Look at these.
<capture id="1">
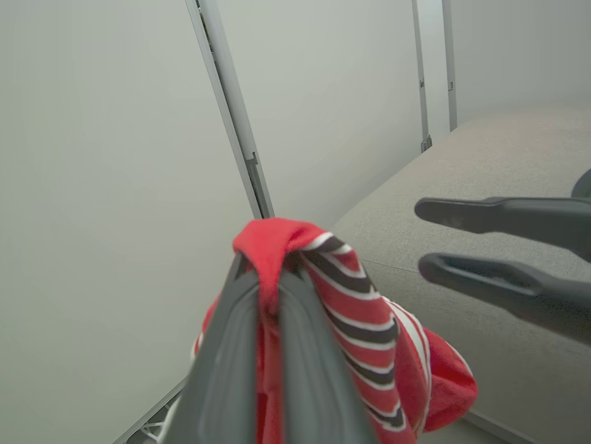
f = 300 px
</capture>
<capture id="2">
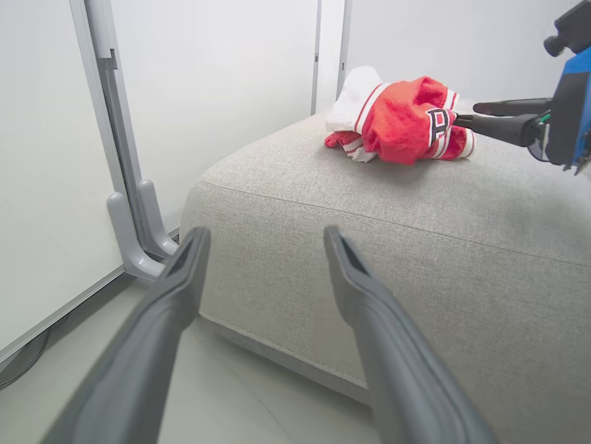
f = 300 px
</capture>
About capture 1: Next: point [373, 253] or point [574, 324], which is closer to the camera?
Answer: Point [574, 324].
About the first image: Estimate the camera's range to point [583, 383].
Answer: 0.341 meters.
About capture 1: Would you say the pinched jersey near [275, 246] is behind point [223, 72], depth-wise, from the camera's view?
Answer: Nope.
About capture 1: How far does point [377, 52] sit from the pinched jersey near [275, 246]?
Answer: 1.272 meters.
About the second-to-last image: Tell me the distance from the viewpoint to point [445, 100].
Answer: 1.420 meters.
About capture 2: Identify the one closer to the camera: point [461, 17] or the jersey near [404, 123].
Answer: The jersey near [404, 123].
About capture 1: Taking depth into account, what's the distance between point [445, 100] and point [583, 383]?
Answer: 1.365 meters.
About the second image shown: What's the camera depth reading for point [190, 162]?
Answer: 0.770 meters.
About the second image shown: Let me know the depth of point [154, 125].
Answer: 0.632 meters.
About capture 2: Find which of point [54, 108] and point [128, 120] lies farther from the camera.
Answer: Point [128, 120].
